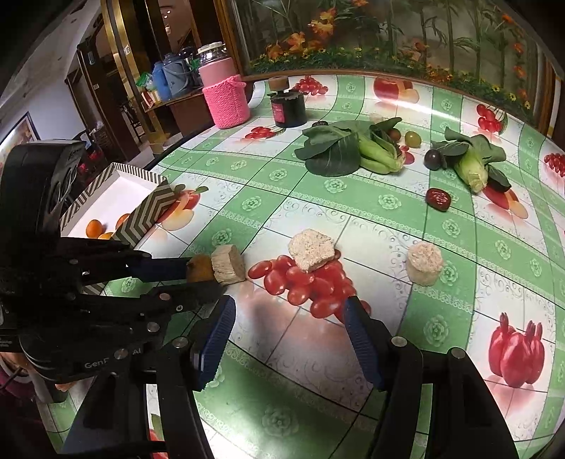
Prompt: What is the depth value of the spot at (302, 406)?
[A] 21 cm
[B] 5 cm
[C] 3 cm
[D] 10 cm
Response: D

Prompt: Would you say the spot at (207, 136) lies more than 70 cm from where the camera is?
[A] No
[B] Yes
Response: A

Prompt: Depth to the brown fruit at pixel (200, 268), please.
[A] 10 cm
[B] 23 cm
[C] 7 cm
[D] 15 cm
Response: D

Prompt: What's the depth to the spot at (257, 400)?
[A] 11 cm
[B] 3 cm
[C] 6 cm
[D] 2 cm
Response: A

Prompt: How far does the brown fruit at pixel (200, 268) sit from the spot at (161, 212)?
[A] 14 cm
[B] 24 cm
[C] 43 cm
Response: A

Prompt: closer to camera: the spot at (161, 212) or the spot at (128, 135)?
[A] the spot at (161, 212)
[B] the spot at (128, 135)
Response: A

Prompt: I'd like the distance from the camera to the spot at (315, 146).
[A] 24 cm
[B] 13 cm
Response: A

Prompt: please estimate depth for the spot at (214, 146)
[A] 72 cm
[B] 16 cm
[C] 154 cm
[D] 34 cm
Response: D

